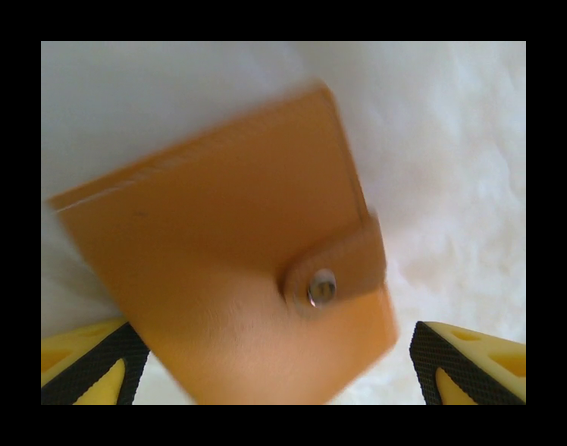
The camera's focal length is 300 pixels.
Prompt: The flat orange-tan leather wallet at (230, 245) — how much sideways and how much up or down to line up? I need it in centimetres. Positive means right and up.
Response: (-1.3, 3.3)

